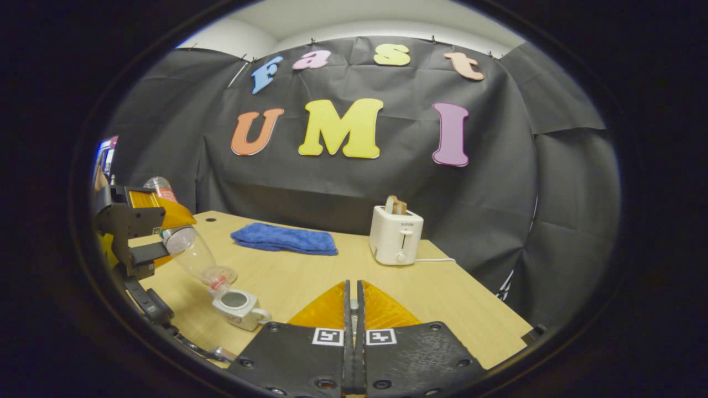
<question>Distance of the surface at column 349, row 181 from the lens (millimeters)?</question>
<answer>660 mm</answer>
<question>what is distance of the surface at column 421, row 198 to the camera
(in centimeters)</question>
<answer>61.5 cm</answer>
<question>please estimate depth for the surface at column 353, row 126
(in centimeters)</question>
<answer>61.0 cm</answer>
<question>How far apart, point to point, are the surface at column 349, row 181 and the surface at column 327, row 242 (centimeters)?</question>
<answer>26.7 cm</answer>
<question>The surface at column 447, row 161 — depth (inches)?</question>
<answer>21.0 in</answer>
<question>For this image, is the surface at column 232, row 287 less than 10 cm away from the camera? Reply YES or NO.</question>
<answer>NO</answer>
